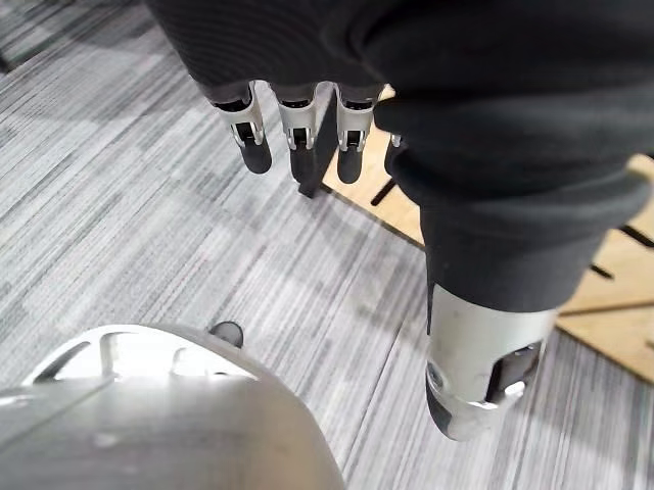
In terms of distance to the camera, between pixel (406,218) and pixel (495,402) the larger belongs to pixel (406,218).
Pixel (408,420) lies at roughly 593 millimeters from the camera.
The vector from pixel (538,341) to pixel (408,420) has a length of 603 millimeters.
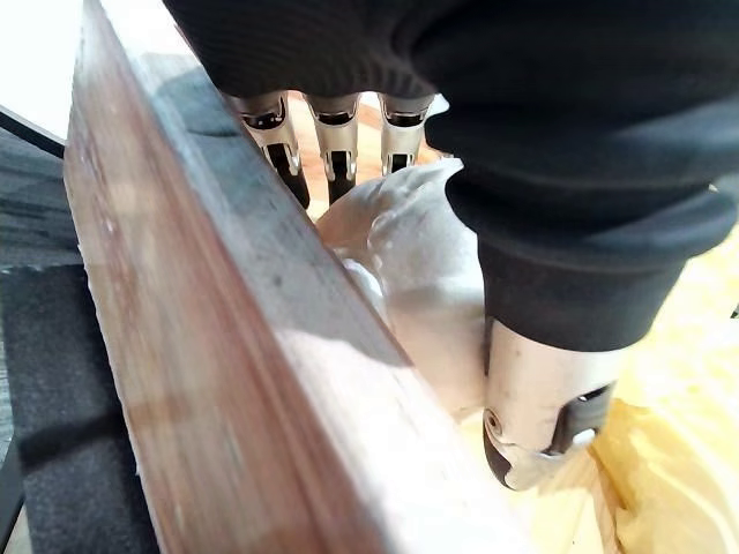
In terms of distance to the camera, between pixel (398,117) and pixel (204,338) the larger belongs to pixel (398,117).
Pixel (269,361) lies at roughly 58 millimeters from the camera.
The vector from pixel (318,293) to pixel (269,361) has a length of 14 millimeters.
